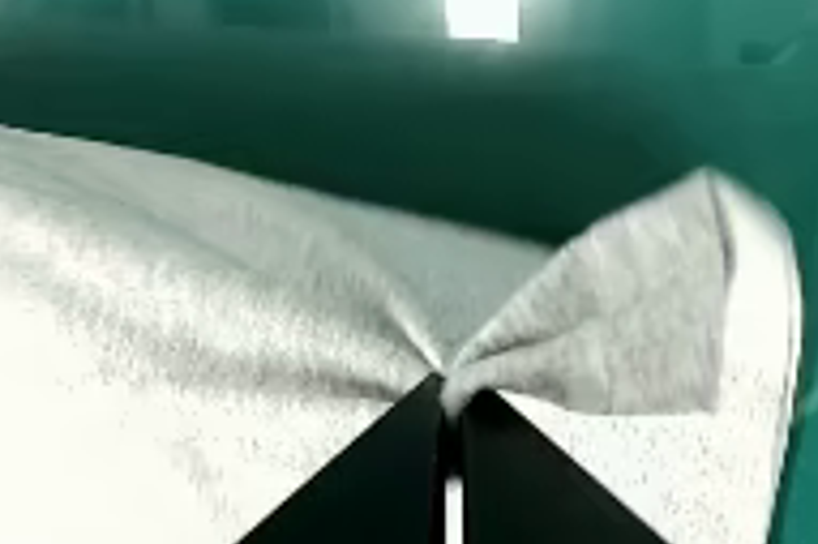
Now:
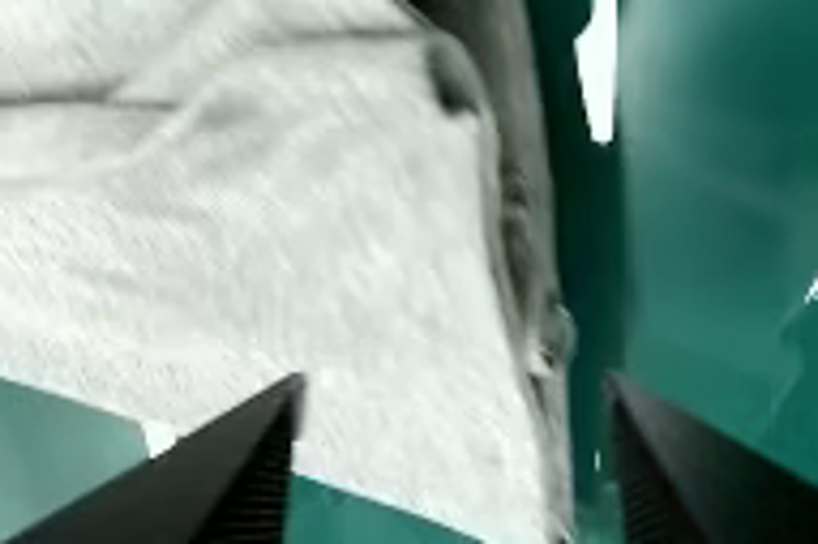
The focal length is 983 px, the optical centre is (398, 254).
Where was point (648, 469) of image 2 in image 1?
on the gripper
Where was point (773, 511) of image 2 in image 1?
on the gripper
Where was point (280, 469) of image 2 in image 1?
on the gripper
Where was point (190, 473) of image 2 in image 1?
on the gripper
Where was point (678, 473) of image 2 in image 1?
on the gripper
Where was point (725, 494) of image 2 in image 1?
on the gripper
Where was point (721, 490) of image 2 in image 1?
on the gripper
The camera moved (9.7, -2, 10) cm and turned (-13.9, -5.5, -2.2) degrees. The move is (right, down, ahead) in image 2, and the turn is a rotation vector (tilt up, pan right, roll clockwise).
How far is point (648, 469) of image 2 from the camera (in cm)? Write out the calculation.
Match in image 1: it moves with the camera, so can't triangulate
Depth ≈ 15.0 cm
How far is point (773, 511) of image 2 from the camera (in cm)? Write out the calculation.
Match in image 1: it moves with the camera, so can't triangulate
Depth ≈ 11.8 cm
